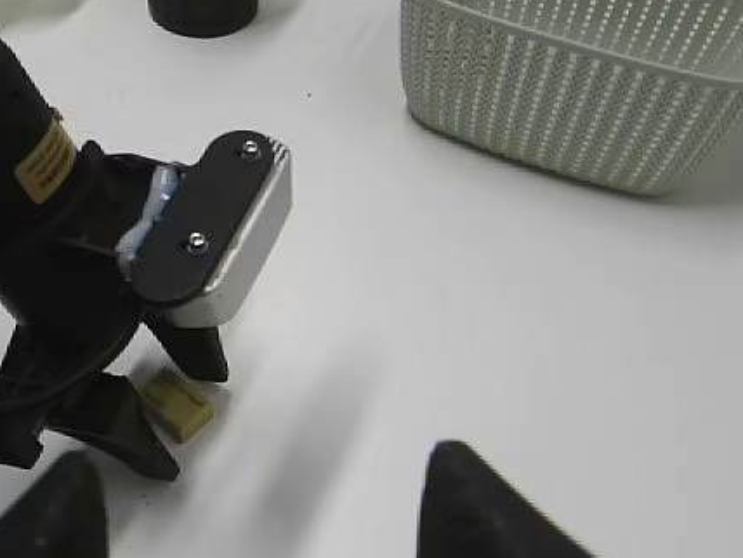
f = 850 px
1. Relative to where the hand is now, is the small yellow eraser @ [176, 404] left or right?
Left.
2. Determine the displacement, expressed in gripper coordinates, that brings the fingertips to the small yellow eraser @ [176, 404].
1.4 inches left, 4.4 inches down and 9.3 inches forward.
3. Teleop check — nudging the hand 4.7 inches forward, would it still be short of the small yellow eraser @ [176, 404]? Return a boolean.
True
